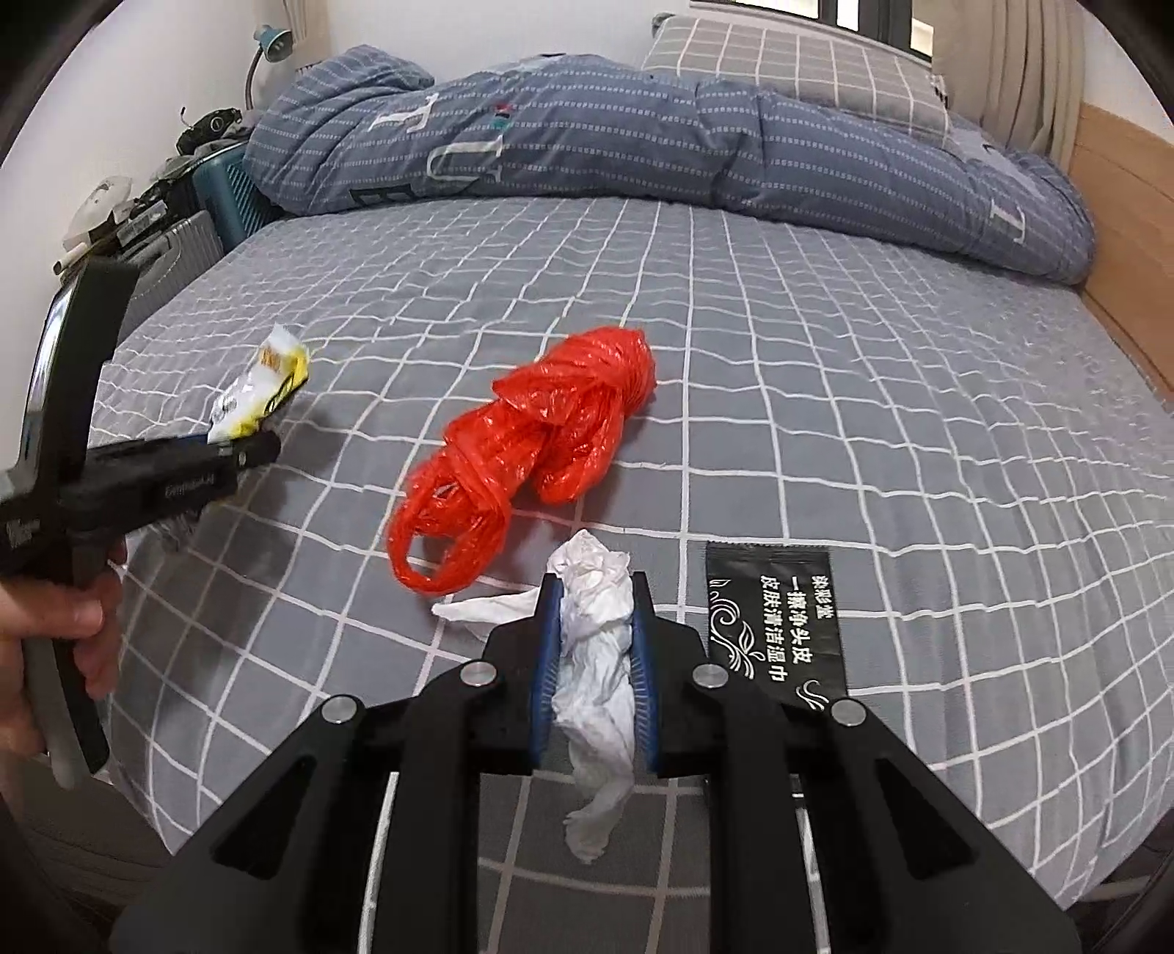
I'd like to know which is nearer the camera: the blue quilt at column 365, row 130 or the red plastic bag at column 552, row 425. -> Looks like the red plastic bag.
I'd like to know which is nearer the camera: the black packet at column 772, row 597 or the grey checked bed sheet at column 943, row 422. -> Looks like the black packet.
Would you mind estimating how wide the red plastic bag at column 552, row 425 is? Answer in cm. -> I'd say 5.2 cm.
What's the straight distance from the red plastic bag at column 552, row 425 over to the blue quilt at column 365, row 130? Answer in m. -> Straight line: 0.861 m.
